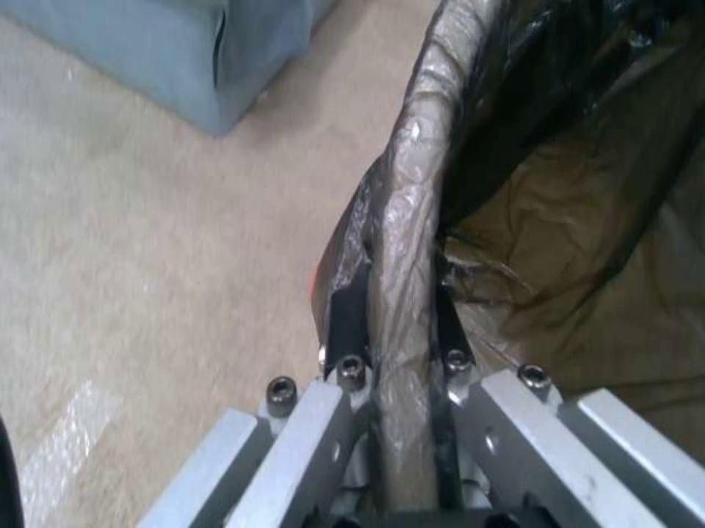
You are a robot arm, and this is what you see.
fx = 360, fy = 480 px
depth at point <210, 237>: 52cm
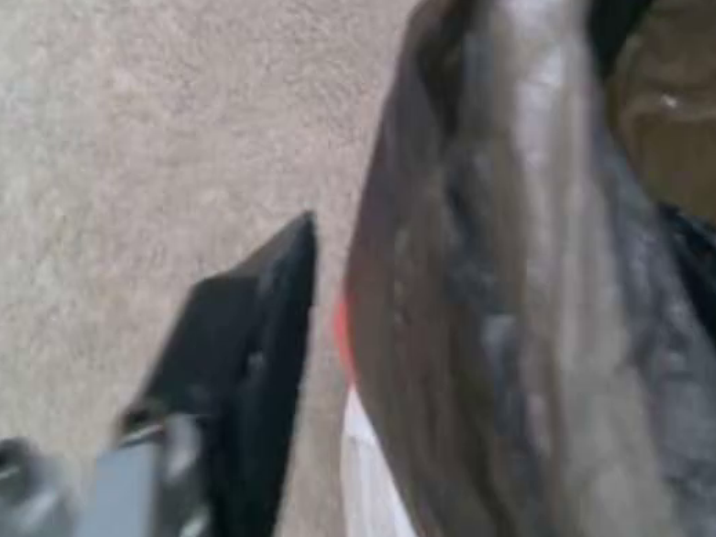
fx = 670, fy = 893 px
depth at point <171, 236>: 33cm
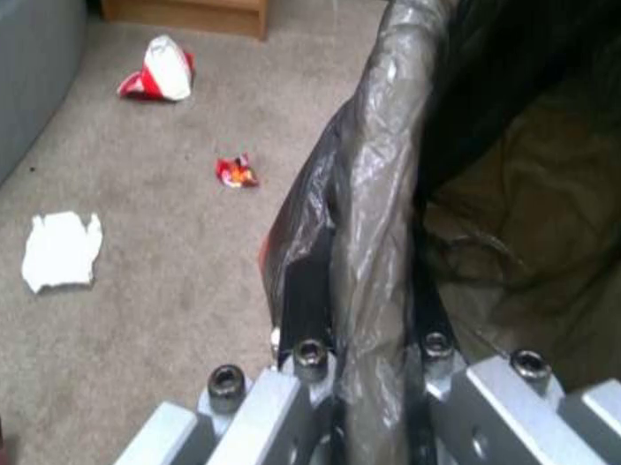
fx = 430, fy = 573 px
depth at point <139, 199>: 68cm
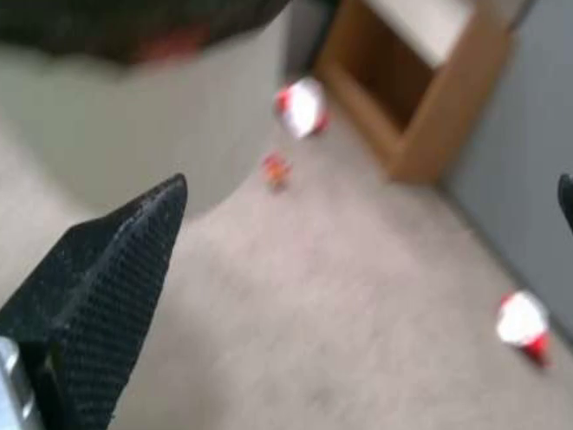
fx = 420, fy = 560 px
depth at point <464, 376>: 63cm
